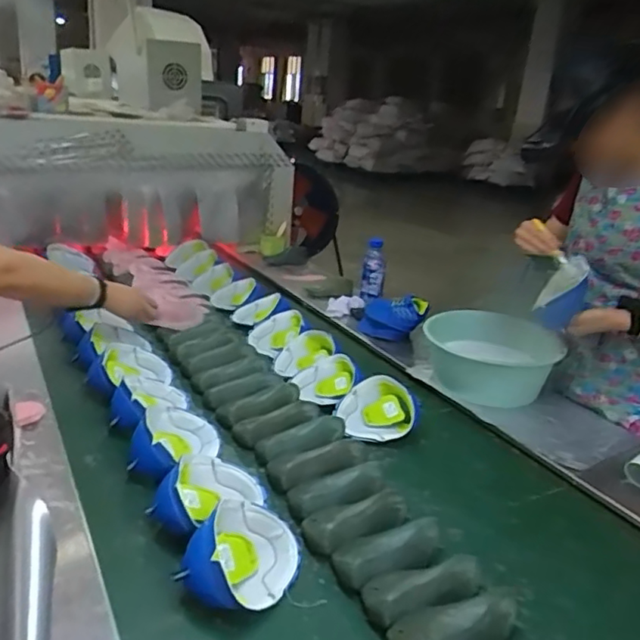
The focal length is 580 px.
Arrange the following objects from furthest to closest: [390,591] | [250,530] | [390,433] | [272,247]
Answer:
1. [272,247]
2. [390,433]
3. [250,530]
4. [390,591]

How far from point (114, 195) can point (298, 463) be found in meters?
1.41

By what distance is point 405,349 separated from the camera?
5.304 feet

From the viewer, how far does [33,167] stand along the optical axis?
1.92m

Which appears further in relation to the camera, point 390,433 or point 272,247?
point 272,247

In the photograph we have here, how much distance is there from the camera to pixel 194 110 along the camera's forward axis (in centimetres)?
266.0

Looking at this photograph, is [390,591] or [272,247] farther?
[272,247]

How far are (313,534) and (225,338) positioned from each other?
27.92 inches

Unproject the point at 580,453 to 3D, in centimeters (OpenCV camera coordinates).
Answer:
(51.4, 26.3, 115.3)

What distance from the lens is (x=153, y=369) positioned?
4.257 ft

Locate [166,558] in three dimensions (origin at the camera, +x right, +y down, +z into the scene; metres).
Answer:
(-0.216, 0.336, 0.824)

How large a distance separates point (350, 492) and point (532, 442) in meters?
0.46

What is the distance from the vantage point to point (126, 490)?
3.201 feet

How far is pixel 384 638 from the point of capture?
2.433 ft

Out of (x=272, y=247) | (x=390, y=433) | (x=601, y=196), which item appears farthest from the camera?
(x=272, y=247)

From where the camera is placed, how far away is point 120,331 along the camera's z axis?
145.2 centimetres

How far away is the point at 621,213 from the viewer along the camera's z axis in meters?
1.24

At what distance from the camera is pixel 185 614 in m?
0.73

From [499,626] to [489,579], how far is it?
102 millimetres

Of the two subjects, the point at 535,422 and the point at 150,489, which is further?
the point at 535,422

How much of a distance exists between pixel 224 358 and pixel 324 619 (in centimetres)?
71.5

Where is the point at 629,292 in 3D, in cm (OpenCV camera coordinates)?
(67.7, -6.0, 128.1)

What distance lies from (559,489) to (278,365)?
69.9cm
